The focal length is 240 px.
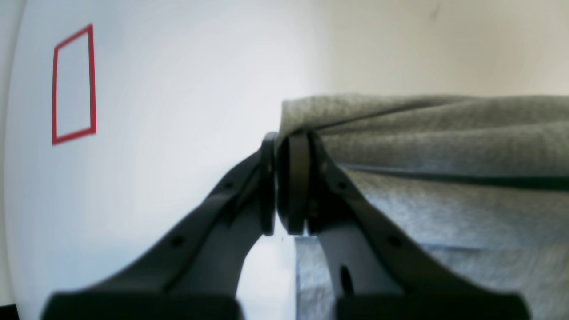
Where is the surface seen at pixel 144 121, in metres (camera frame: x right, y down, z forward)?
(-0.178, -0.051, 0.297)

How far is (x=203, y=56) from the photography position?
27.0 cm

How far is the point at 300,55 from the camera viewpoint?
22.6cm

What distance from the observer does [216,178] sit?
0.250 m

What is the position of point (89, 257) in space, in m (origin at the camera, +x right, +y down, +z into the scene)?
(-0.264, 0.126, 0.315)

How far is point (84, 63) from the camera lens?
0.343 metres

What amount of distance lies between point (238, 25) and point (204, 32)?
4.5 centimetres

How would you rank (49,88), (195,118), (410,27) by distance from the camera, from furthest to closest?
(49,88)
(195,118)
(410,27)

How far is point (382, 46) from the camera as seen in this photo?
201 mm

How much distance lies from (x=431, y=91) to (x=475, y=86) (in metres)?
0.029

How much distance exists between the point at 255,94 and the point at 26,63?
44.2 centimetres

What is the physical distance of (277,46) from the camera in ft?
0.775

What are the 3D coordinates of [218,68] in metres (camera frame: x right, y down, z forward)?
(-0.076, -0.102, 0.261)

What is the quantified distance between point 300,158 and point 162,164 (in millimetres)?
238

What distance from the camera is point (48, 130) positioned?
0.366 meters

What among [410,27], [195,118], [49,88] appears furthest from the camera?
[49,88]

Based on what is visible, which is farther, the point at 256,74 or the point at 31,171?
the point at 31,171

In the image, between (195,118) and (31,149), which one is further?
(31,149)

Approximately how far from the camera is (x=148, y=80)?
0.299 meters

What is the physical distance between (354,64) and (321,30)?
1.87 inches

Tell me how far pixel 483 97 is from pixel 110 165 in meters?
0.405

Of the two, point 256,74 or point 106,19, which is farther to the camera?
point 106,19

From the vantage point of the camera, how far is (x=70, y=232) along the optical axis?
1.091ft
